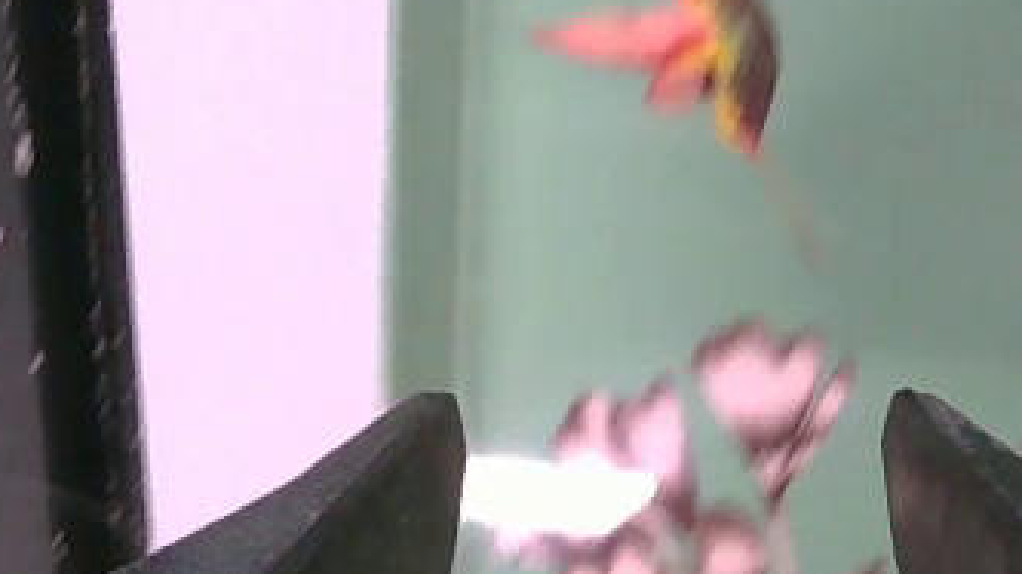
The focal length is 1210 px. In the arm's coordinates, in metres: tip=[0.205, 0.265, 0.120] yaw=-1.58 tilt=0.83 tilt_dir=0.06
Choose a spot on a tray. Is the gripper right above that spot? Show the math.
Tray: at (974, 155)
Going straight down, the gripper lands at: (714, 333)
Offset right in the picture ~ 0.052 m
Offset up in the picture ~ 0.036 m
Picture right, in the arm's axes = (cos(yaw), sin(yaw)) = (cos(-1.58), sin(-1.58)) = (-0.009, -1.000)
Picture up, in the arm's axes = (-sin(yaw), cos(yaw)) = (1.000, -0.009)
Move = offset right * picture right + offset up * picture up = 0.052 * (-0.009, -1.000) + 0.036 * (1.000, -0.009) = (0.036, -0.052) m
Goal = tip + move = (0.205, 0.265) + (0.036, -0.052) = (0.241, 0.213) m
Length of the move = sqrt(0.036**2 + (-0.052)**2) = 0.063 m
Lined up (within 0.02 m)? 0.063 >= 0.02, so no
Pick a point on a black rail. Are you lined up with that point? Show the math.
Black rail: at (53, 32)
Going straight down, the gripper lands at: (714, 333)
Offset right in the picture ~ -0.147 m
Offset up in the picture ~ 0.067 m
Picture right, in the arm's axes = (cos(yaw), sin(yaw)) = (cos(-1.58), sin(-1.58)) = (-0.009, -1.000)
Picture up, in the arm's axes = (-sin(yaw), cos(yaw)) = (1.000, -0.009)
Move = offset right * picture right + offset up * picture up = -0.147 * (-0.009, -1.000) + 0.067 * (1.000, -0.009) = (0.068, 0.146) m
Goal = tip + move = (0.205, 0.265) + (0.068, 0.146) = (0.273, 0.411) m
Length of the move = sqrt(0.068**2 + 0.146**2) = 0.161 m
Lined up (within 0.02 m)? 0.161 >= 0.02, so no
